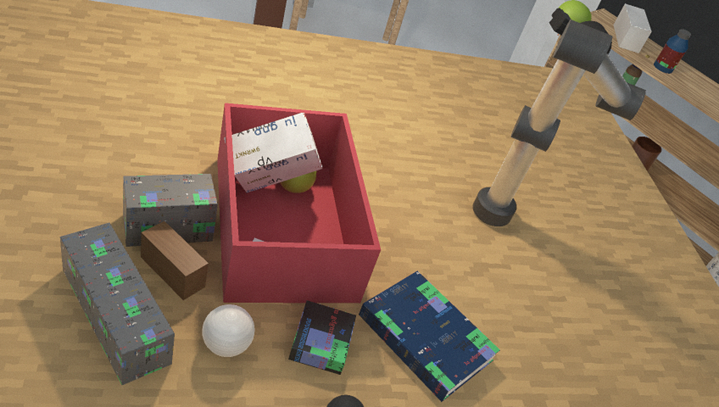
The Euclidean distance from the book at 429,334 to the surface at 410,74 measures 28.1 inches.
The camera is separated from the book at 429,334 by 38.1 inches.
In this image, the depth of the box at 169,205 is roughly 37.5 inches.
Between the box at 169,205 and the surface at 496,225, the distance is 22.2 inches.
